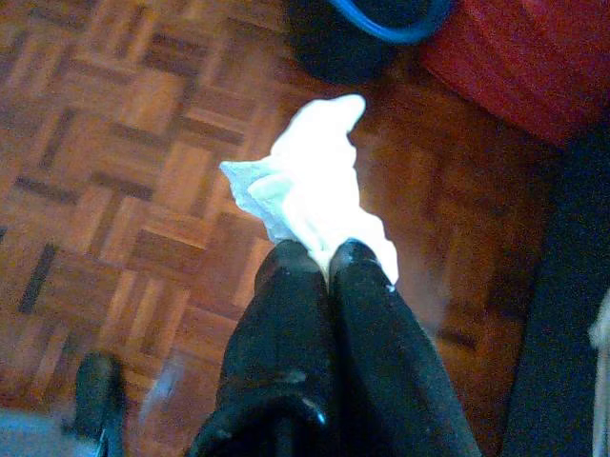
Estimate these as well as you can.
Prompt: How far off is the spot at (x=418, y=109) from whoever took this picture? Tell me briefly.
Response: About 32 inches.

Prompt: please estimate depth for the spot at (x=21, y=374)
Tell me briefly.
Response: Approximately 25 inches.

Prompt: When you look at this picture and think about how far things are from the camera, which would you say is nearer, the spot at (x=437, y=361) or the spot at (x=8, y=139)? Tell me briefly.
Response: Looks like the spot at (x=437, y=361).

Prompt: how about the spot at (x=132, y=275), is it farther than 50 inches from the camera
(yes/no)
Response: no

Prompt: From where this photo was taken, how far away is the spot at (x=177, y=217)? Tell me briefly.
Response: Maybe 27 inches.

Prompt: Judging from the image, how far is the spot at (x=418, y=109) from the spot at (x=108, y=129)? Tell me briefly.
Response: ~24 inches

